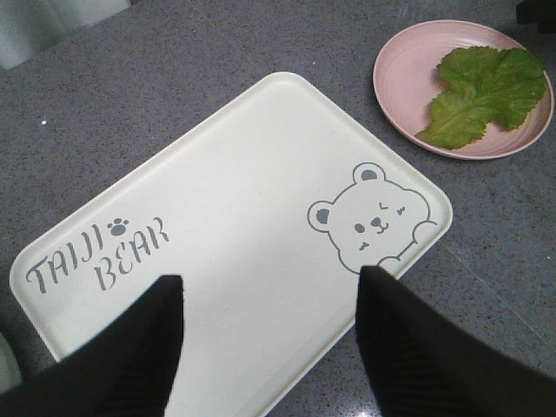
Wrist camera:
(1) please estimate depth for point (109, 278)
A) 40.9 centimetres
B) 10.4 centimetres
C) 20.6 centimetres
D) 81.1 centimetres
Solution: A
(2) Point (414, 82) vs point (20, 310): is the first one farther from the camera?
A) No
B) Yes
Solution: B
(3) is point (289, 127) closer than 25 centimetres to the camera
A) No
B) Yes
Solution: A
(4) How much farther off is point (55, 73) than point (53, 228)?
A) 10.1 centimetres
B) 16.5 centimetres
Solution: A
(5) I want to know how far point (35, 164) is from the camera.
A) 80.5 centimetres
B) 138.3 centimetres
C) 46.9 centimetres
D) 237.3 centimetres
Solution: C
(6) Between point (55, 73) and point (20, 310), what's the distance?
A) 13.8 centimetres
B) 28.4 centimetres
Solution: B
